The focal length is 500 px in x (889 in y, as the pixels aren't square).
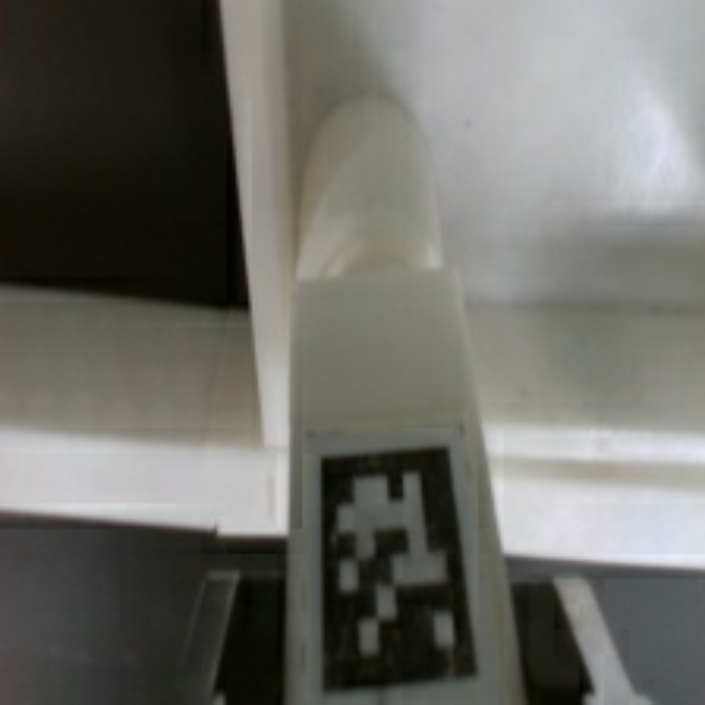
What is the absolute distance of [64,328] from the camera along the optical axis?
0.135 m

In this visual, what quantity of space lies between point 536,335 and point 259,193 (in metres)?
0.079

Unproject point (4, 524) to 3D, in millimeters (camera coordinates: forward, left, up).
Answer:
(192, 136, -38)

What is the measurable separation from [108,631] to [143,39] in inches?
6.65

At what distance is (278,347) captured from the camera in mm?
107

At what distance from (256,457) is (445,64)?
0.070m

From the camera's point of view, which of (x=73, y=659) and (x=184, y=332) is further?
(x=73, y=659)

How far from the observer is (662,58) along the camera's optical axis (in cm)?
11.0

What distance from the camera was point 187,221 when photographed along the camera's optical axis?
133 millimetres

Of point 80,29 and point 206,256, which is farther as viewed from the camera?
point 206,256

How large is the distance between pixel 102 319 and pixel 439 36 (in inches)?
3.90

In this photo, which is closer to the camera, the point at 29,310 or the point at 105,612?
the point at 29,310

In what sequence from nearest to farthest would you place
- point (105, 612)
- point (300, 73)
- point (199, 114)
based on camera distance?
point (300, 73) < point (199, 114) < point (105, 612)

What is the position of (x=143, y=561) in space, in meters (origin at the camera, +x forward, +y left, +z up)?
(0.201, 0.086, -0.049)

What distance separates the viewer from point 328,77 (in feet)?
0.323

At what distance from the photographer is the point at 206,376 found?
0.133 meters

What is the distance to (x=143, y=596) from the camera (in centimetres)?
21.2

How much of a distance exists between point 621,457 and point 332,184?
0.276ft

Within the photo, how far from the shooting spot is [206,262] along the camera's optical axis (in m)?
0.138

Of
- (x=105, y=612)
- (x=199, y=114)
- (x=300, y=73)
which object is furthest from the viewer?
(x=105, y=612)

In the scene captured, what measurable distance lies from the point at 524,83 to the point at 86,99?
0.337 ft

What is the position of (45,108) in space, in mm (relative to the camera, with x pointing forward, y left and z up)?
(120, 75, 32)

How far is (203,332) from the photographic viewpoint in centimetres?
13.9
